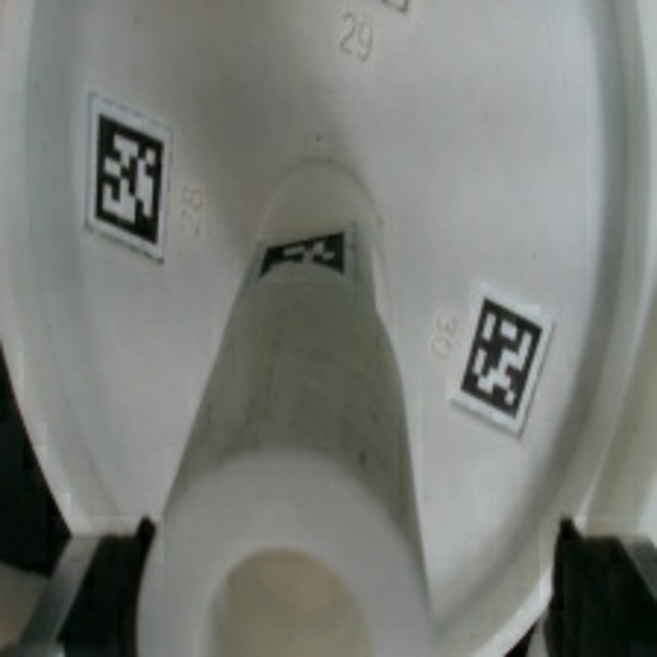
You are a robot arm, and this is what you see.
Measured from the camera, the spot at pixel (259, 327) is 80 millimeters away.
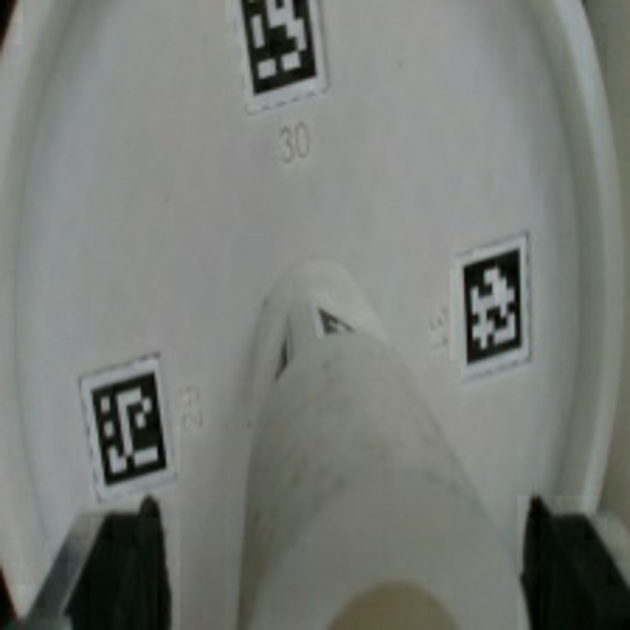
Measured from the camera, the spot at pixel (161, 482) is 152 millimeters away.
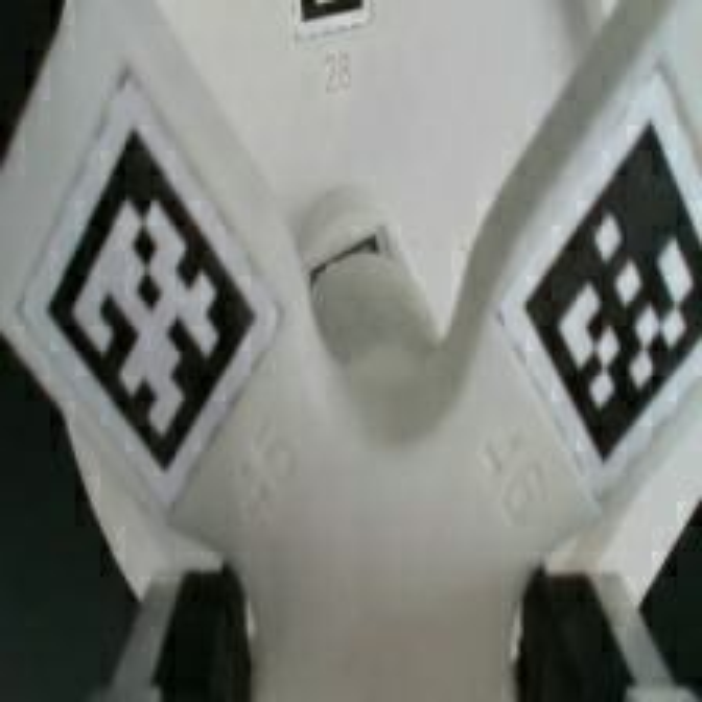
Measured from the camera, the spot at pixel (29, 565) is 201 millimeters away.
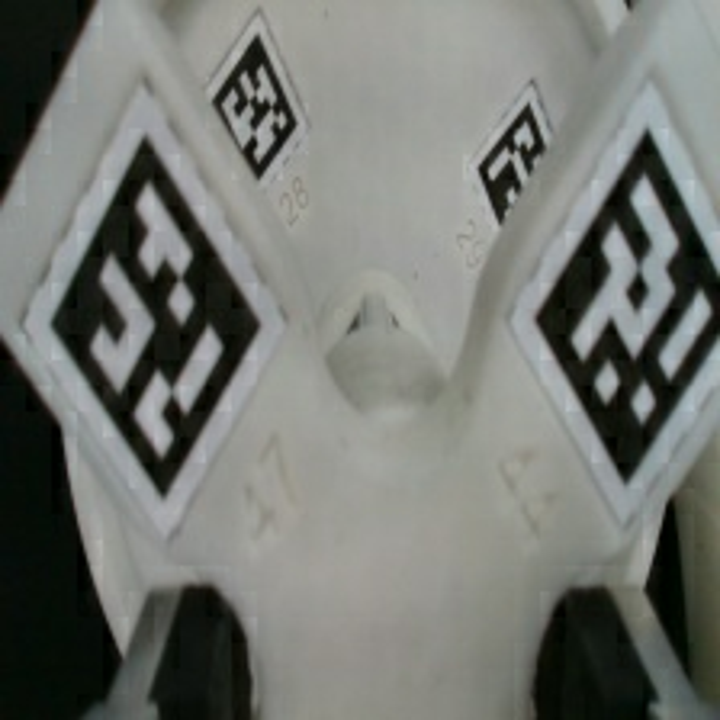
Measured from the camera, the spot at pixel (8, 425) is 184 millimeters away.
